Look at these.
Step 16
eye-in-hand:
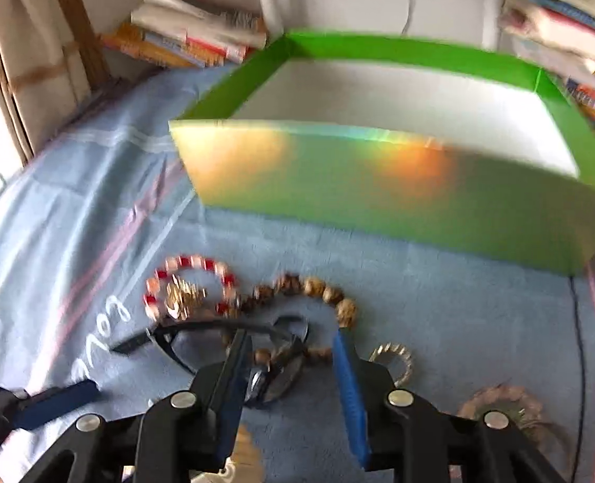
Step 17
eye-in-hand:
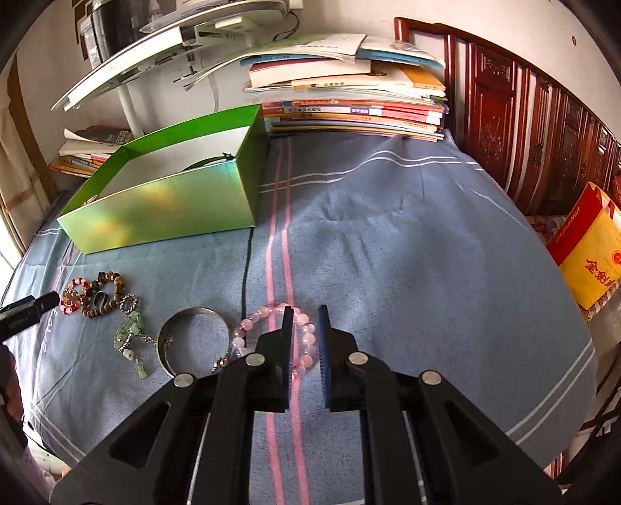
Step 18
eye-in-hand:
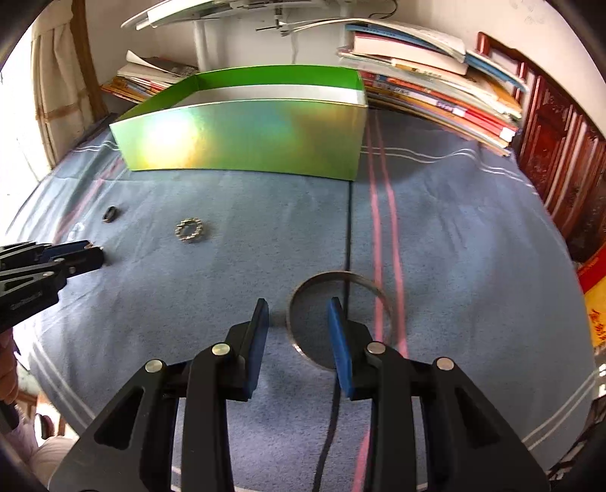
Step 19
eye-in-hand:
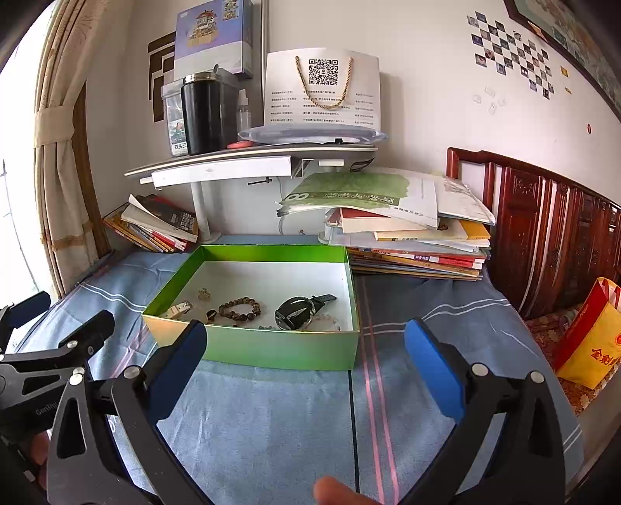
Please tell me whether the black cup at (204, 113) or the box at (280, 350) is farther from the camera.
black cup
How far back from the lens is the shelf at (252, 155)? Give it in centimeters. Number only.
31.3
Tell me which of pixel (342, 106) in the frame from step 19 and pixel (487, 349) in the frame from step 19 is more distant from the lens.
pixel (342, 106) in the frame from step 19
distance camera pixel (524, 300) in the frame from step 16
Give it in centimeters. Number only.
15.4
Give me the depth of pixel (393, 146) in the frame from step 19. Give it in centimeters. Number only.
54.3
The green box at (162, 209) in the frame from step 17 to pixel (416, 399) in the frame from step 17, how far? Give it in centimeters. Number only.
23.5
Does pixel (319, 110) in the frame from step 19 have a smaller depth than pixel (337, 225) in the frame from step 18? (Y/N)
N.
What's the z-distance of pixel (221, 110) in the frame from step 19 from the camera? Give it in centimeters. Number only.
36.7
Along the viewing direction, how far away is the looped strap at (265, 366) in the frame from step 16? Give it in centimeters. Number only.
14.7
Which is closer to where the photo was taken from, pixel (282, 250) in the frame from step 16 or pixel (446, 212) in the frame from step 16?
pixel (446, 212) in the frame from step 16
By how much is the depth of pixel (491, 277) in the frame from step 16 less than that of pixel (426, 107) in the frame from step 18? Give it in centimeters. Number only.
11.7
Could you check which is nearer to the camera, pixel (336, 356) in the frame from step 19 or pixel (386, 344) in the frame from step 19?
pixel (336, 356) in the frame from step 19
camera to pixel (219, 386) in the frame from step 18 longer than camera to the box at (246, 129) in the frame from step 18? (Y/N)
N.
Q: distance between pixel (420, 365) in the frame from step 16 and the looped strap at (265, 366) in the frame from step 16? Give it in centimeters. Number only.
7.7
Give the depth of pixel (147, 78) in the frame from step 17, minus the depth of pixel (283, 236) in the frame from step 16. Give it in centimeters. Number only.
18.1
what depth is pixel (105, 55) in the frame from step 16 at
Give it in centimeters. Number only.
45.5
